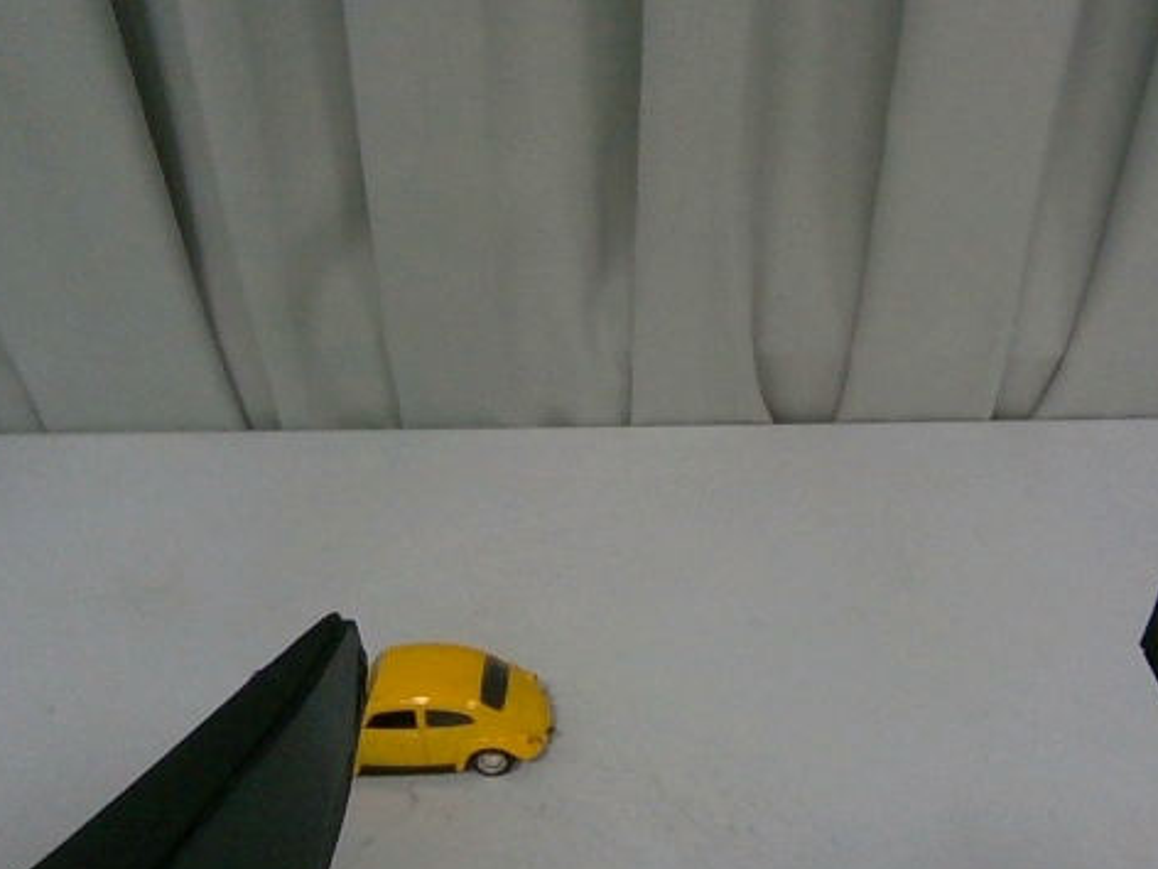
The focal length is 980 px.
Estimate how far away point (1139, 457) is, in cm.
59.3
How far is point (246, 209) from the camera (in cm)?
52.3
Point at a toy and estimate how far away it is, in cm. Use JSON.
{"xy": [452, 708], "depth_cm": 37.5}
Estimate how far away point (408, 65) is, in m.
0.474
